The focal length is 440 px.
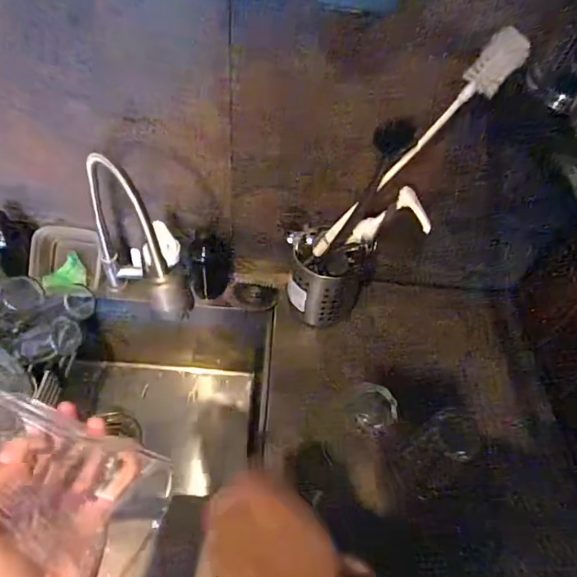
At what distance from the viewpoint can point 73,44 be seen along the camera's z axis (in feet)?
1.773

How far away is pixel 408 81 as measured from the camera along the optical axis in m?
0.554

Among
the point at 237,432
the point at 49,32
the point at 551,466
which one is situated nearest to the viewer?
the point at 49,32

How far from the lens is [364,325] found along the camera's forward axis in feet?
2.327

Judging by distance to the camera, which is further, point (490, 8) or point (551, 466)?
point (551, 466)

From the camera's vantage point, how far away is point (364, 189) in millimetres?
639

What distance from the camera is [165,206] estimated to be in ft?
2.287

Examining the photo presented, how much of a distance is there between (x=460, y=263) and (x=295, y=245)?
0.251 m

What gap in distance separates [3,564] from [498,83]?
62.5 cm

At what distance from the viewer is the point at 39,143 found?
641 millimetres

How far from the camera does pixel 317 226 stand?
0.696 meters

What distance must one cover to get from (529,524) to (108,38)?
85.6 cm

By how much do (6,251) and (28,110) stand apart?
0.245 m

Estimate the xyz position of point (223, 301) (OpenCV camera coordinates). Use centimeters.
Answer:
(-12.0, 2.5, 81.2)

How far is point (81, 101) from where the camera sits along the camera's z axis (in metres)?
0.592

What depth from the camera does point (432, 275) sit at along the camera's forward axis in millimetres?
631

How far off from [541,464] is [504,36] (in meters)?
0.538

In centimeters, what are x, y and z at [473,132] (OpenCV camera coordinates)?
(23.1, -19.5, 55.2)

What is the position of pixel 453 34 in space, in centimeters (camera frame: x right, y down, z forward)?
(19.0, -29.3, 50.8)

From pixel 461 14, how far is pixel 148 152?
43.4 cm

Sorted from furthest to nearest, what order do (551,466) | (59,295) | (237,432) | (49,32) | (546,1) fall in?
1. (237,432)
2. (59,295)
3. (551,466)
4. (49,32)
5. (546,1)
